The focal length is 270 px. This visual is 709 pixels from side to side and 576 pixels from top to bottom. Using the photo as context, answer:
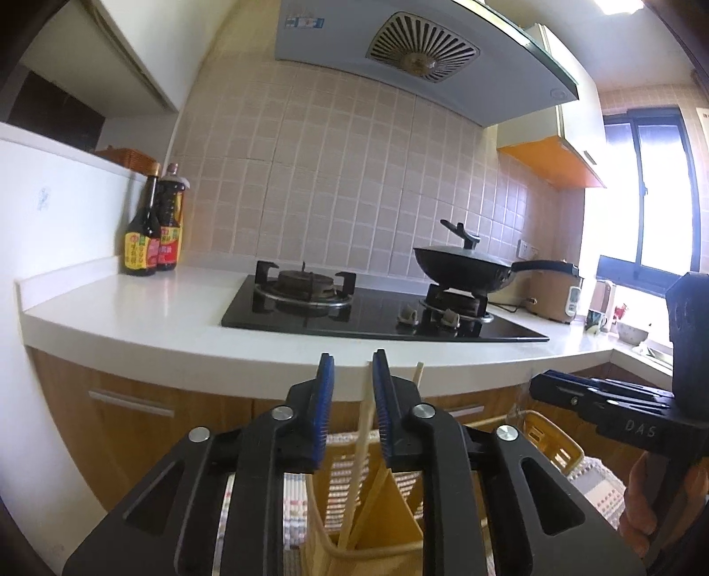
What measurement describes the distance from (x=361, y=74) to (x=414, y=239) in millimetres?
660

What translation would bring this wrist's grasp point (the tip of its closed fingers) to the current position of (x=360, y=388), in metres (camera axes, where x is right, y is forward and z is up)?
(0.007, 0.187, -0.079)

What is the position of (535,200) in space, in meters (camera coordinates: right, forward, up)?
(0.911, 1.098, 0.476)

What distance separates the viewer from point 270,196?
0.788m

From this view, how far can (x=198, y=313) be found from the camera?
1.196ft

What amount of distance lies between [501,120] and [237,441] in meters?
1.242

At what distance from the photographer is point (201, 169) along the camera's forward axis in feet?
2.291

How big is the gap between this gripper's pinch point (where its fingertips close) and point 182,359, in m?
0.226

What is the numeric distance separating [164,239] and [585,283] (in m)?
1.700

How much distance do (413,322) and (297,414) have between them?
420 mm

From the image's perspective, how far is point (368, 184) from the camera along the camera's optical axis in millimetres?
866

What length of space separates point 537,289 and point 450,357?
919 millimetres

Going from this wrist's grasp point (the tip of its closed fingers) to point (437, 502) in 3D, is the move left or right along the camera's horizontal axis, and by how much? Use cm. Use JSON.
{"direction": "right", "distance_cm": 1.9}

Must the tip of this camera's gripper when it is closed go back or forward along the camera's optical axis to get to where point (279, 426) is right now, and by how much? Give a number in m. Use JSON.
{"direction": "back", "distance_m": 0.060}

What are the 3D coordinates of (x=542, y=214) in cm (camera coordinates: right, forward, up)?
(97.5, 113.0, 41.7)

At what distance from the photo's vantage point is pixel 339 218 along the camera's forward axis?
0.867 m

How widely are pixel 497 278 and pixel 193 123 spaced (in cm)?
102.2

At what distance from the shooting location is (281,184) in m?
0.789

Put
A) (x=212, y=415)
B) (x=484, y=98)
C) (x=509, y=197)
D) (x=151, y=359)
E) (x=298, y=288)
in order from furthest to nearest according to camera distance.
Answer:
(x=509, y=197) → (x=484, y=98) → (x=298, y=288) → (x=212, y=415) → (x=151, y=359)

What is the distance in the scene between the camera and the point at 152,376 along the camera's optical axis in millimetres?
241

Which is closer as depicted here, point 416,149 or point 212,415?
point 212,415

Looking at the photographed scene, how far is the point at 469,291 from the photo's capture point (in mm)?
671

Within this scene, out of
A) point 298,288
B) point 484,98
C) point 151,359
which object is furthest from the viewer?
point 484,98

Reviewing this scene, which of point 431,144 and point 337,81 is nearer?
point 337,81

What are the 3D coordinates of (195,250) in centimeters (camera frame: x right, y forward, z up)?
(-50.6, 75.4, 14.1)

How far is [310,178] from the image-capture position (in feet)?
2.658

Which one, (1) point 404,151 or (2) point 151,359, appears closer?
(2) point 151,359
